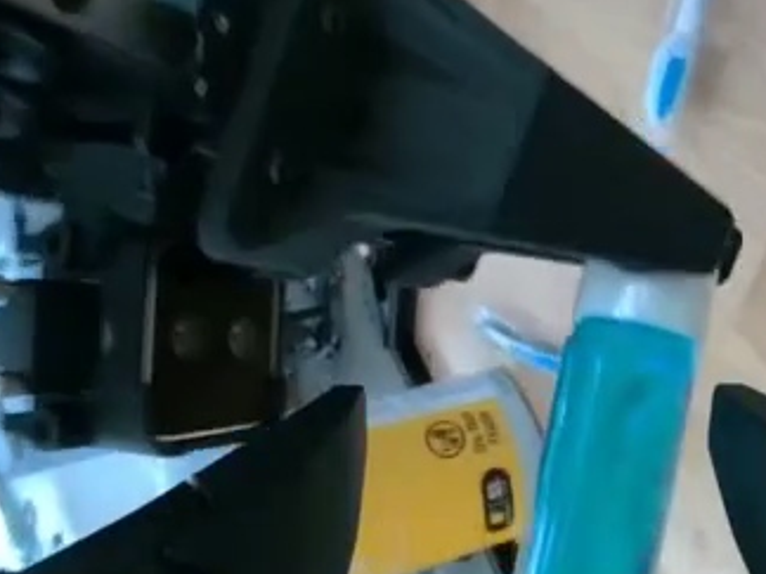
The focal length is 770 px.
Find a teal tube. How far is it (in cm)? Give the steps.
Location: (630, 360)
Edges: (538, 493), (663, 520)
Size in pixels = √((663 − 538)² + (520 − 493)²) = 128 px
Real size ≈ 1.9 cm
Depth = focal length × real size / size in pixels = 770 × 1.9 / 128 = 11.4 cm
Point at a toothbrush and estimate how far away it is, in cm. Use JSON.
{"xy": [672, 55], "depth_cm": 26.4}
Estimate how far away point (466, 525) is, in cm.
43.7
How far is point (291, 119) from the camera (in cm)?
12.0
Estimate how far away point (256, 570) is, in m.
0.066
